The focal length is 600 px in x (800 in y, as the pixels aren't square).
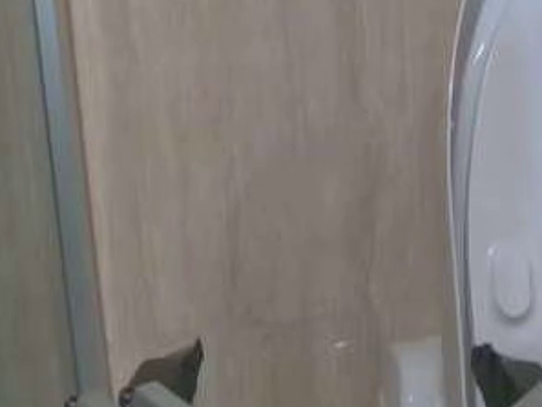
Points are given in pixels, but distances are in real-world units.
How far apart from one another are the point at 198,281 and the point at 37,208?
0.210 m

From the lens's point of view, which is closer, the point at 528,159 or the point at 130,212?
the point at 528,159

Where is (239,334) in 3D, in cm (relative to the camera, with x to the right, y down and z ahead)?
(-4.1, 13.2, 80.7)

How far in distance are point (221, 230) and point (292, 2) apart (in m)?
0.243

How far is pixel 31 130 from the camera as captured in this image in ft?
2.390

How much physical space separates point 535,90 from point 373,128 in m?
0.318

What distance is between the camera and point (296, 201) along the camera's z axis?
0.788 m

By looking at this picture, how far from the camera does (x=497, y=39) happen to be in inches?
18.84

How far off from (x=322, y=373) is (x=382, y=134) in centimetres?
25.5

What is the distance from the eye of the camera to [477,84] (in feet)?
1.556

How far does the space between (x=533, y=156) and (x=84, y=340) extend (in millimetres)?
582

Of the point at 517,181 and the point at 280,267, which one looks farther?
the point at 280,267

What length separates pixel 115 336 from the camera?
2.706 feet

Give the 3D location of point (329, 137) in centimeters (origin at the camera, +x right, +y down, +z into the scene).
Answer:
(7.7, -6.5, 77.7)

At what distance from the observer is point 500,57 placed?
0.476 m

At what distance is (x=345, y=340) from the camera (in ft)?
2.627

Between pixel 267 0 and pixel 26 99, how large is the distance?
30.4 cm

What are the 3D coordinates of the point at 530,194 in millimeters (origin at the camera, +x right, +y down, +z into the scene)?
(206, -5, 456)

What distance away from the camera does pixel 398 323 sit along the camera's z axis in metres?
0.799

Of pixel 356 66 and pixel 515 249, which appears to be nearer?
pixel 515 249

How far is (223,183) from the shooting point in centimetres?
79.0
